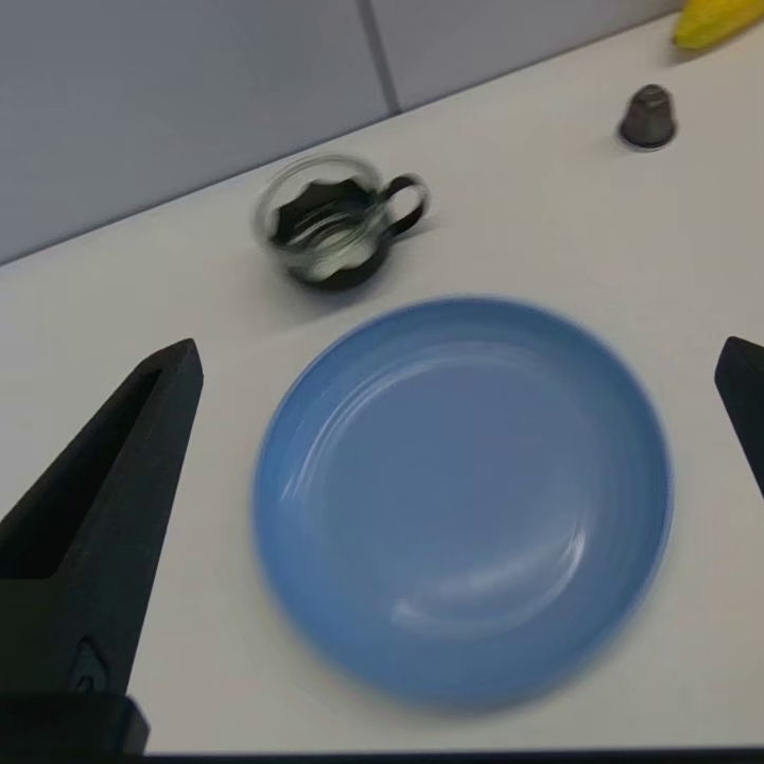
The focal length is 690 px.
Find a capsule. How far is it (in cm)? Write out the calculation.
Location: (647, 117)
Edges: (626, 106), (676, 132)
Apparent span = sqrt((676 - 626)^2 + (132 - 106)^2) = 56 px
Actual span: about 3.5 cm
Distance from the camera = focal length * actual span / apparent span = 690 * 3.5 / 56 = 43.1 cm
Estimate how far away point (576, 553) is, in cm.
31.9
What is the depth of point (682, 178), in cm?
41.5
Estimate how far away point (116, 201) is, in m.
0.491
